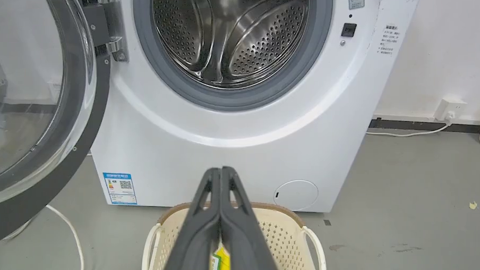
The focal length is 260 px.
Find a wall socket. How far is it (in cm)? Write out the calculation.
Position in the image: (450, 107)
Edge pixels: (444, 121), (455, 98)
Apparent span = sqrt((455 - 444)^2 + (121 - 98)^2) = 25 px
Physical span: about 10.4 cm
Distance = focal length * physical span / apparent span = 260 * 10.4 / 25 = 108.2 cm
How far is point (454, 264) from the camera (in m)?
0.63
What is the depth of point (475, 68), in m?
1.01
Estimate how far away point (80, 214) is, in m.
0.71
